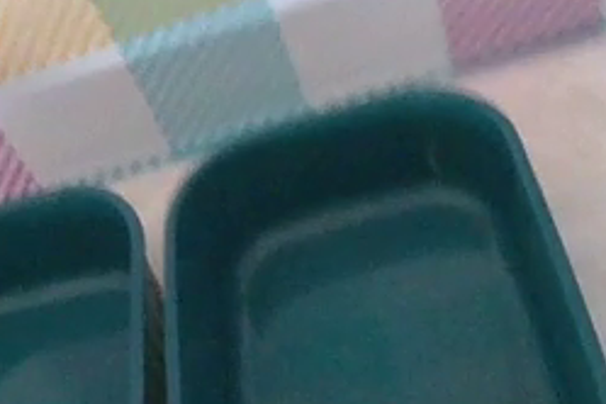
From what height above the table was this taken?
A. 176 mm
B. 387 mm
B
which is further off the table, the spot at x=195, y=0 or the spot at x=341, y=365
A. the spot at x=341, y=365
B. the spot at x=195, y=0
B
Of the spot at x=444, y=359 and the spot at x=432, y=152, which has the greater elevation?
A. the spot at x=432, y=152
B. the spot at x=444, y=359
A
